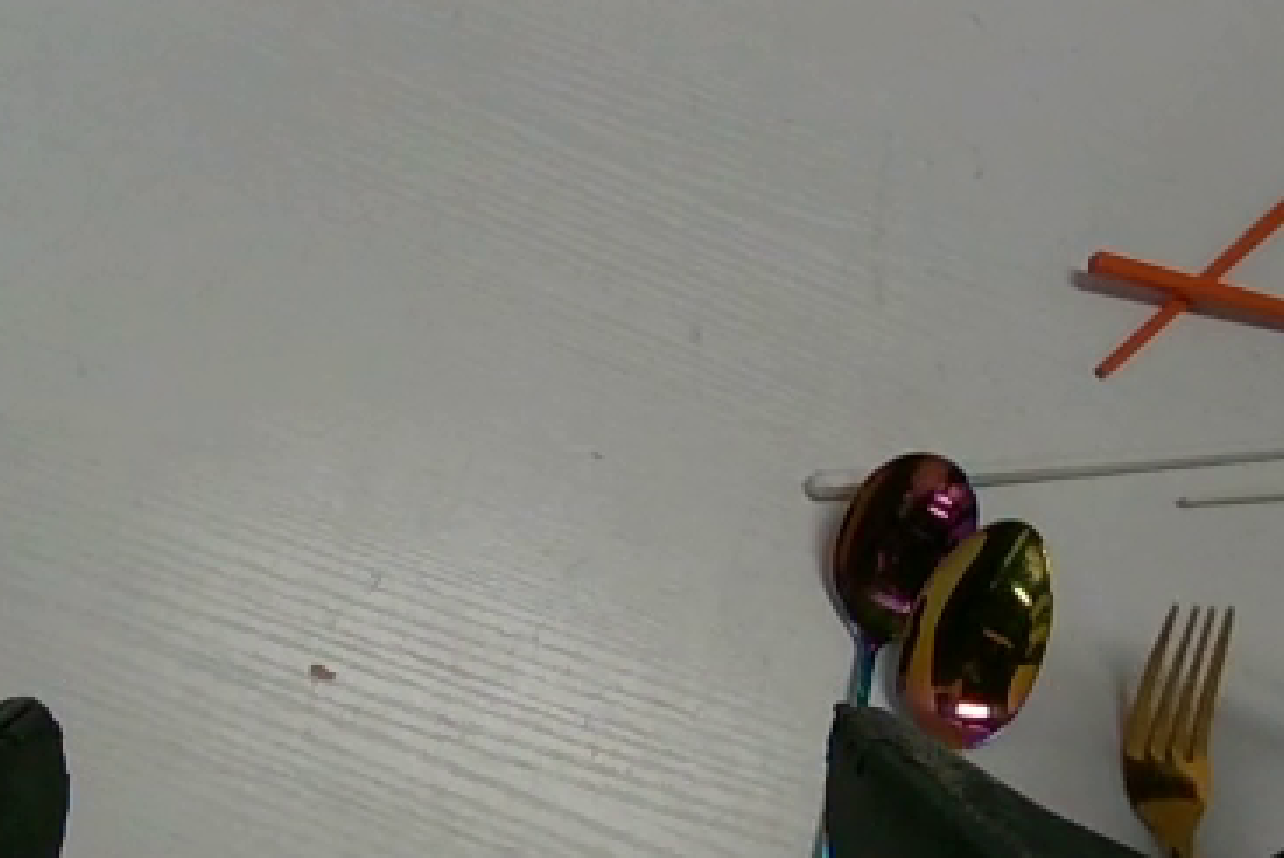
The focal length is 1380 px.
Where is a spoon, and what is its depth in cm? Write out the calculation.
Pixel: (970, 663)
Edge pixels: (915, 613), (1039, 650)
Apparent size = sqrt((1039 - 915)^2 + (650 - 613)^2) = 129 px
Physical size: about 3.5 cm
Distance = focal length * physical size / apparent size = 1380 * 3.5 / 129 = 37.4 cm
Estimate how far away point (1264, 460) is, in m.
0.44
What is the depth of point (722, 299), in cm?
42.1
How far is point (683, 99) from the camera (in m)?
0.44
